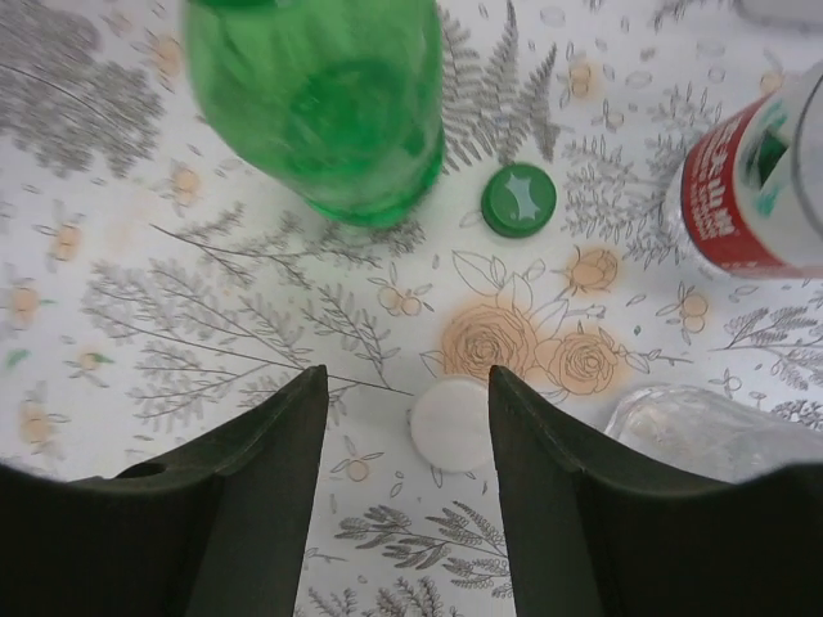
**Question:** Which wording, closer to or farther from, turns 'the green cap at (518, 202) is ___ the lens than the small green bottle at (318, 89)' into a correct statement?
1) closer to
2) farther from
**Answer:** 2

**Question:** Which piece, left or right, would the small green bottle at (318, 89) land in if the picture were sliced top to bottom at a point between the small green bottle at (318, 89) and the green cap at (518, 202)?
1) left
2) right
**Answer:** 1

**Question:** Which direction would be a mistaken instruction for sliding from the green cap at (518, 202) over to the small green bottle at (318, 89) in this image, left or right?
1) right
2) left
**Answer:** 1

